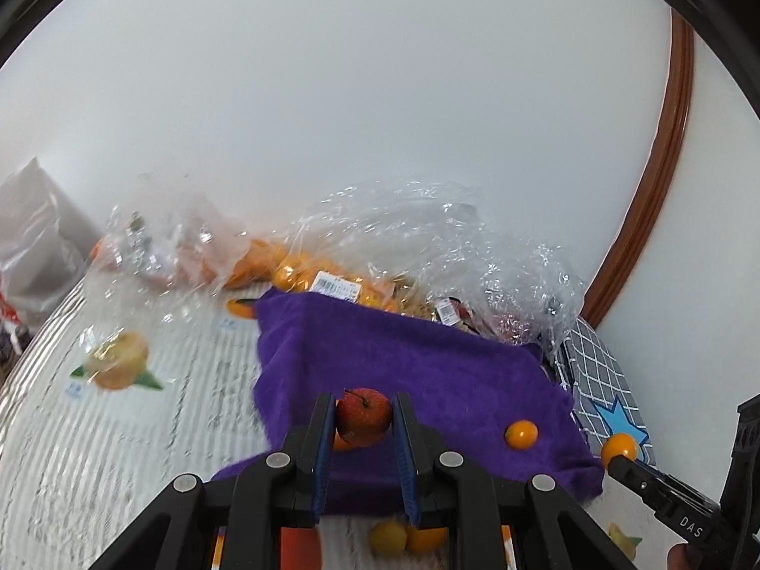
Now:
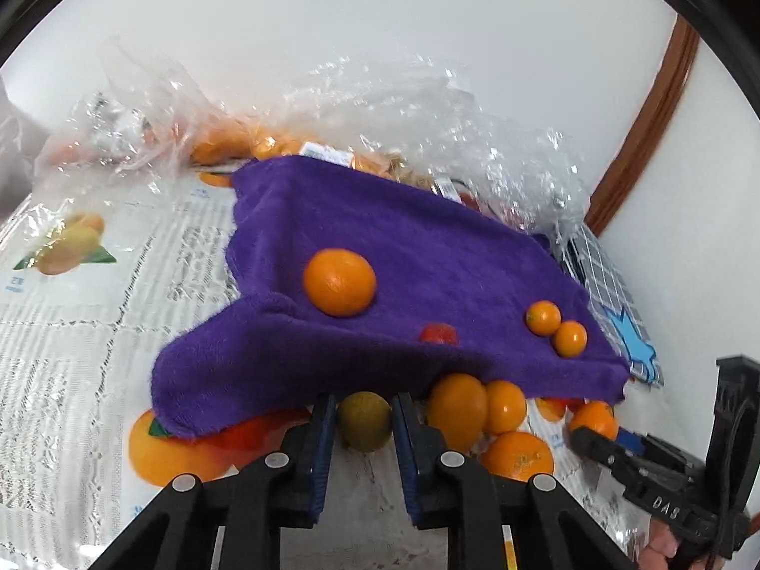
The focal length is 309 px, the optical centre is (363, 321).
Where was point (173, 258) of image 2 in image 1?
[210, 391]
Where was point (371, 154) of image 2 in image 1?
[377, 282]
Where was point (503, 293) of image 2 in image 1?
[489, 412]
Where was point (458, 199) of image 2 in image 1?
[456, 318]
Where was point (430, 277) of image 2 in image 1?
[421, 406]
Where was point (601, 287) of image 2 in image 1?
[594, 383]
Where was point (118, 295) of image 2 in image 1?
[168, 421]
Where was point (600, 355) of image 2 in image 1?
[576, 459]
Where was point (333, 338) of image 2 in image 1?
[333, 480]
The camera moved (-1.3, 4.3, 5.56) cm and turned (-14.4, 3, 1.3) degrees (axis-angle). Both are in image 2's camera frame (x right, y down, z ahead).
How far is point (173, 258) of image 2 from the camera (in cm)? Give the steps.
Match in image 1: (210, 391)
Lens distortion: too large to triangulate
Depth ≈ 16.4 cm
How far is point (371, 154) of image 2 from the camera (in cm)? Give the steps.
Match in image 1: (377, 282)
Lens distortion: too large to triangulate
Depth ≈ 32.0 cm
